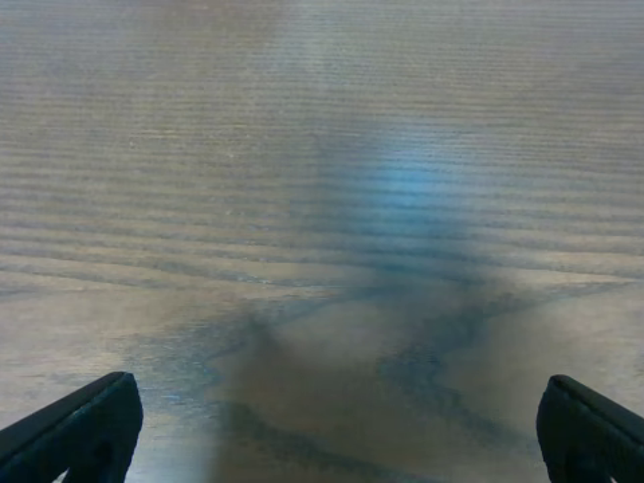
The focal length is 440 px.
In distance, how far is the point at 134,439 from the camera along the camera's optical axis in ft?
0.320

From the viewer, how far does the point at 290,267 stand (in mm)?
183

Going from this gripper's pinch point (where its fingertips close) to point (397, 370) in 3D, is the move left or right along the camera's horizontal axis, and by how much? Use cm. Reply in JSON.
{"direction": "right", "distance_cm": 2.7}

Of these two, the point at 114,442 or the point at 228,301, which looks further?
the point at 228,301

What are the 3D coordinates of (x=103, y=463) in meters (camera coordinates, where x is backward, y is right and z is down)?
(-0.085, -0.042, 0.043)

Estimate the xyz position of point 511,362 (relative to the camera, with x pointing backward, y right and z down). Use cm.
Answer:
(-16.5, 7.3, 4.7)

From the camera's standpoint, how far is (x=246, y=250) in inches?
7.35

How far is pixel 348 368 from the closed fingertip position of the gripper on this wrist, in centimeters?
7.2

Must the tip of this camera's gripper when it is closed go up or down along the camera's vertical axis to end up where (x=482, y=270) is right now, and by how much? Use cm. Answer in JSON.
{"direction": "up", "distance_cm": 2.2}

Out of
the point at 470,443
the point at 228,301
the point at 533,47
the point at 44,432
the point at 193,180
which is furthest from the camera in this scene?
the point at 533,47

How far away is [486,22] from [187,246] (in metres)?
0.205

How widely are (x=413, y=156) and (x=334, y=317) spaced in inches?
3.41

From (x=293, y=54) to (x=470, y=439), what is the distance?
20.2 cm

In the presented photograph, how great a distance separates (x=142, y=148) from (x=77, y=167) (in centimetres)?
3.1

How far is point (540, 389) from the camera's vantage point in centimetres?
16.1

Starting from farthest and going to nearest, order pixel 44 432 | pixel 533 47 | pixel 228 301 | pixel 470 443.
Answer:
pixel 533 47 → pixel 228 301 → pixel 470 443 → pixel 44 432

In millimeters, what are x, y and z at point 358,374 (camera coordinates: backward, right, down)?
(-164, 14, 50)

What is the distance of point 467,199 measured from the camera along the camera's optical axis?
19.6 centimetres

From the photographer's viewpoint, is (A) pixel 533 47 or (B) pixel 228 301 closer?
(B) pixel 228 301

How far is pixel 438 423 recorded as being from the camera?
15.7 cm

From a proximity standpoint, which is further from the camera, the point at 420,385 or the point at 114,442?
the point at 420,385

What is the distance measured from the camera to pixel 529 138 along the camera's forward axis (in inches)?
8.24

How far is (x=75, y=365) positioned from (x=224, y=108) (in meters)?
0.133

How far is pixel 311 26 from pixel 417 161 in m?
0.105

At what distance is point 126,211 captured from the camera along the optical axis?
0.196 meters

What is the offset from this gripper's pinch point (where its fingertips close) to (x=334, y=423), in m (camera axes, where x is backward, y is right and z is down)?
(-0.062, 0.003, 0.032)

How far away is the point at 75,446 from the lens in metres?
0.076
